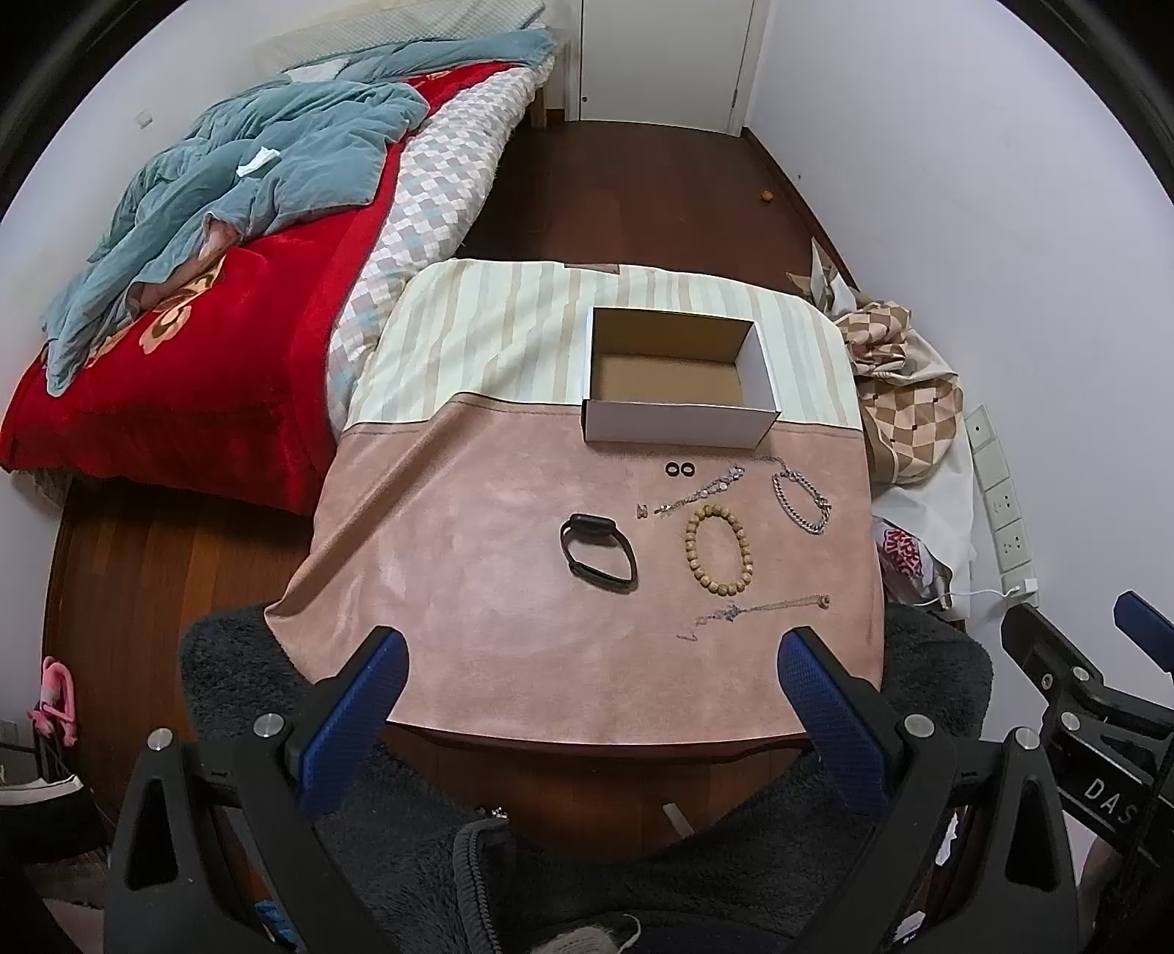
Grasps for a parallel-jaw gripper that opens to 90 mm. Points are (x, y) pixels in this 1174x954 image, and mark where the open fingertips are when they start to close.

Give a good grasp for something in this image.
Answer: [[738, 396], [784, 410]]

